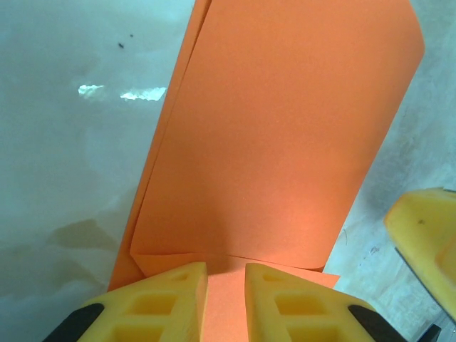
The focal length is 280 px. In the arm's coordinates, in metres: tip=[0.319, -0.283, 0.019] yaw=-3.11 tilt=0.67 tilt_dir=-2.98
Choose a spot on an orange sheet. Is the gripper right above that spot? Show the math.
Orange sheet: at (283, 96)
Spot straight below the gripper: (220, 270)
Offset right in the image ≈ 0.026 m
Offset up in the image ≈ 0.056 m
Image right, in the arm's axes = (cos(yaw), sin(yaw)) = (cos(-3.11), sin(-3.11)) = (-1.000, -0.032)
Image up, in the arm's axes = (-sin(yaw), cos(yaw)) = (0.032, -1.000)
Move = offset right × image right + offset up × image up = 0.026 × (-1.000, -0.032) + 0.056 × (0.032, -1.000) = (-0.024, -0.057) m
Target = tip + move = (0.319, -0.283) + (-0.024, -0.057) = (0.295, -0.340) m
Distance to move = √((-0.024)² + (-0.057)²) = 0.062 m
Lined up (within 0.02 m)? 0.062 ≥ 0.02, so no
